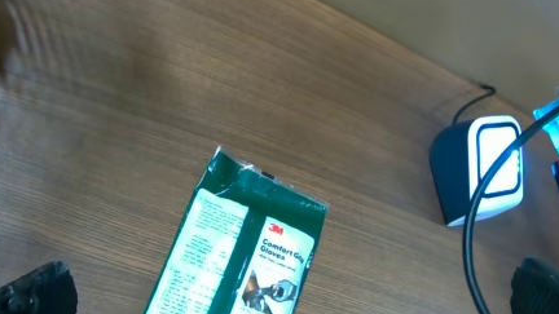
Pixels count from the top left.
Prompt: Nudge the scanner at (450, 168) a little rightward in the picture: are the green glove package at (236, 283) and the scanner at (450, 168) then closer together or further apart?
Options: closer together | further apart
Response: further apart

Prompt: If one person said the scanner at (450, 168) is left of the green glove package at (236, 283) and another said the green glove package at (236, 283) is left of the scanner at (450, 168), which claim would be wrong, the first claim or the second claim?
Options: the first claim | the second claim
Response: the first claim

